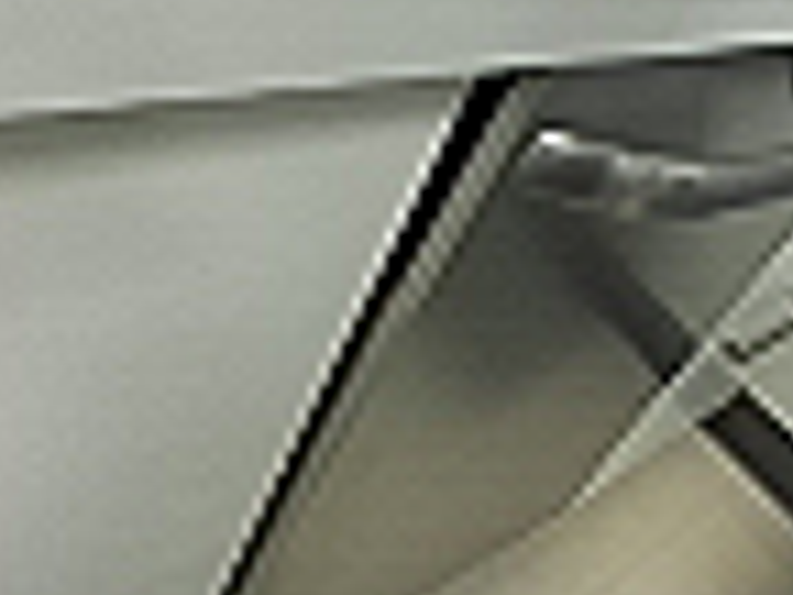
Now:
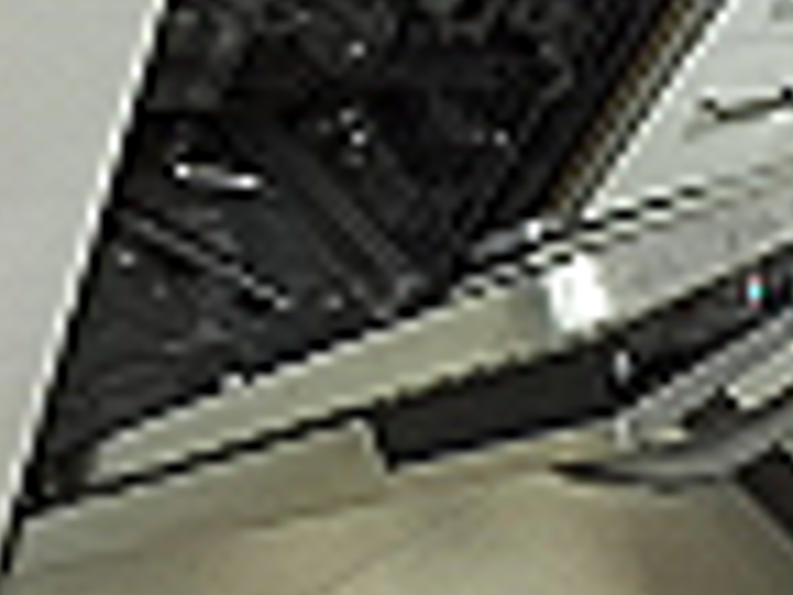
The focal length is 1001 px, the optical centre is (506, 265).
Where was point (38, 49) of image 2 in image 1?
[277, 308]
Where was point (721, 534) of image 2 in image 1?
out of view
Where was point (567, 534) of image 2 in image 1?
out of view
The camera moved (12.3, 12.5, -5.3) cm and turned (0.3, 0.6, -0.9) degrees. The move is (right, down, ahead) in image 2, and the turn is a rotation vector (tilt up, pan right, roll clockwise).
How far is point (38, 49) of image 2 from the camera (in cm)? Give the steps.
Same point in image 1: (277, 308)
Lens distortion: small
With the camera's turn undone = (277, 308) rotated by (-0.3, -0.6, 0.9) degrees = (265, 310)
Disparity in y = 310 - 49 = 261 px
Pixels from centre = 310 - 265 = 45 px
Depth = (focal length * move down - pixels from centre * move ahead) / disparity = (1001 * 12.5 - 45 * (-5.3)) / 261 = (12512.5 - (-238.5)) / 261 = 12751 / 261 = 48.9 cm
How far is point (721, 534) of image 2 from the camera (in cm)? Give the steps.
Same point in image 1: out of view, so can't triangulate
Estimated depth: about 155.9 cm
